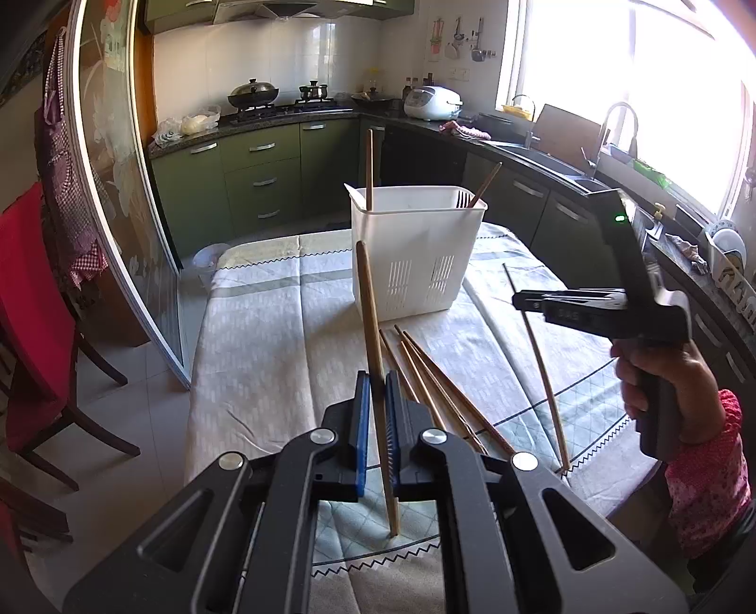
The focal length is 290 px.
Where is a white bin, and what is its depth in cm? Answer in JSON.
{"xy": [418, 239], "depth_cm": 29.4}
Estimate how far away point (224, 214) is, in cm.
151.5
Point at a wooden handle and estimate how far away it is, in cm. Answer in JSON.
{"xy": [363, 263], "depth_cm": 14.3}
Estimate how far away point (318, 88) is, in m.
1.476
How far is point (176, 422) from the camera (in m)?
0.892
